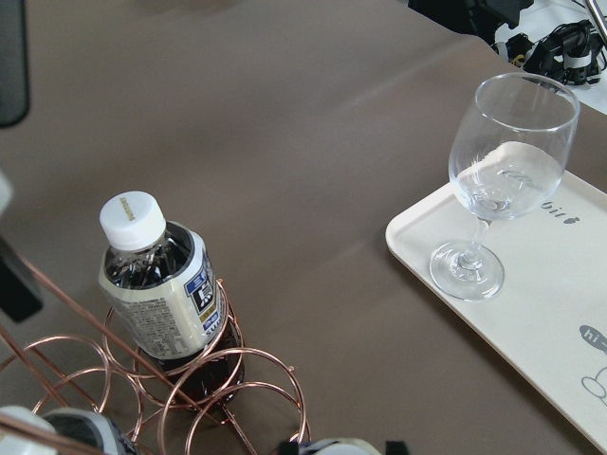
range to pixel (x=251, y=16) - 810mm
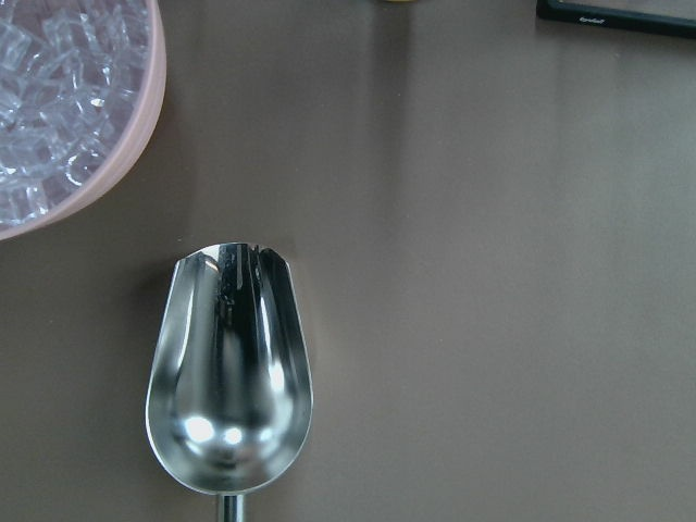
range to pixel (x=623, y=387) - 345mm
